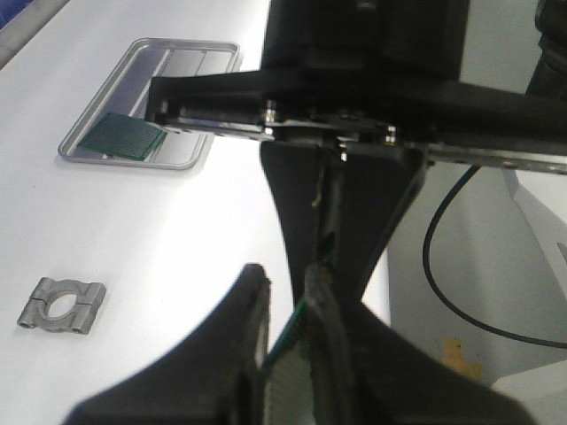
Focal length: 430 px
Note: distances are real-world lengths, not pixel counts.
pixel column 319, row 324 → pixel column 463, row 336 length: 1124 mm
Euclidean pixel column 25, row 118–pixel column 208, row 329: 513 mm
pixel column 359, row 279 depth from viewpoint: 135 mm
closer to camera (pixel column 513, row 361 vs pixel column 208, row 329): Pixel column 208, row 329
